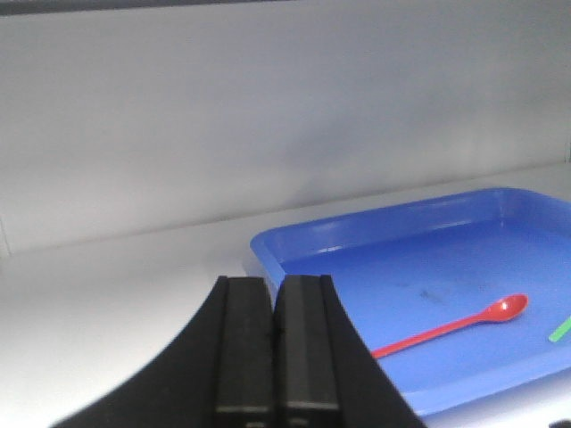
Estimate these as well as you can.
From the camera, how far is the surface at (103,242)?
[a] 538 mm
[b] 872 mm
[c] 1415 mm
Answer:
[a] 538 mm
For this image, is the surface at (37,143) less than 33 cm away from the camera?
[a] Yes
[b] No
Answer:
[b] No
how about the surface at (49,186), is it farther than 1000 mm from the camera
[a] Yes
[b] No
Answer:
[b] No
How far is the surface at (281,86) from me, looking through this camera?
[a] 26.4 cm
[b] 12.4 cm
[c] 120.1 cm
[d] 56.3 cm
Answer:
[d] 56.3 cm
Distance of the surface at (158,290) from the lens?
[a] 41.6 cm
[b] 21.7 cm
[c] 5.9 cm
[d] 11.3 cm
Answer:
[a] 41.6 cm
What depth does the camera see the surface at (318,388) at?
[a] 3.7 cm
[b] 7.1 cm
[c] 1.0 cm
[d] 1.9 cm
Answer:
[b] 7.1 cm
